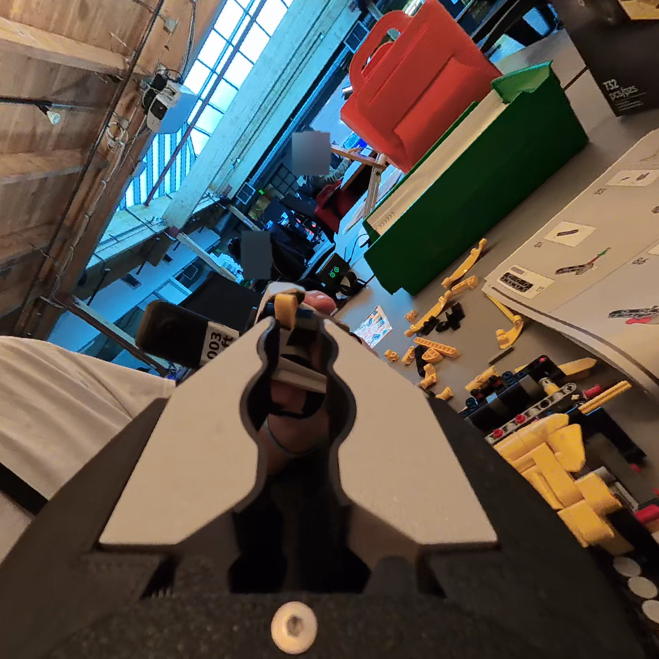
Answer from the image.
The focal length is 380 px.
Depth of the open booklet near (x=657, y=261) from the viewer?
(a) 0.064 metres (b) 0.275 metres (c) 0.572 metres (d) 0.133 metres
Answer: b
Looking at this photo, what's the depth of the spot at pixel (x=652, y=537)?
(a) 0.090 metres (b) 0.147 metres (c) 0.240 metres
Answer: b
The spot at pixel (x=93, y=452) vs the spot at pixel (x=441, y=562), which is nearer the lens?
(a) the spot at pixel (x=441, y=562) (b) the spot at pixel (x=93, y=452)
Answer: a
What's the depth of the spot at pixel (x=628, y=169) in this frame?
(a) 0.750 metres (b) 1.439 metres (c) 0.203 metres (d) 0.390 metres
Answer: d
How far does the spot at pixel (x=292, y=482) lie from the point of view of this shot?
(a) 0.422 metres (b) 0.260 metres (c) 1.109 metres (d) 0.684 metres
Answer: a
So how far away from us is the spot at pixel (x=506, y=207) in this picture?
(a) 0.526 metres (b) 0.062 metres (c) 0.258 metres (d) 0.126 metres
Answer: a
